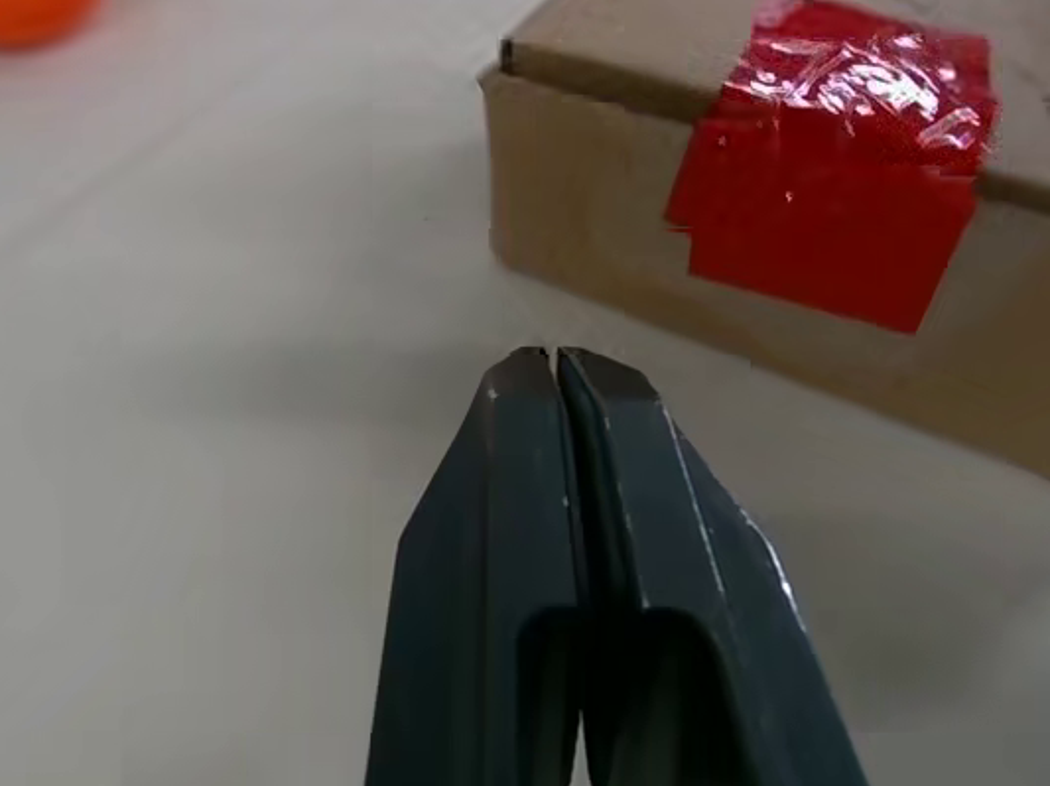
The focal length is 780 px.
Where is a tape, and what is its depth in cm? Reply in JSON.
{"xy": [836, 154], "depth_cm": 13.3}
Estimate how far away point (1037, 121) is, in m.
0.140
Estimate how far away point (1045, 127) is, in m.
0.139
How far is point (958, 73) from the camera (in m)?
0.145
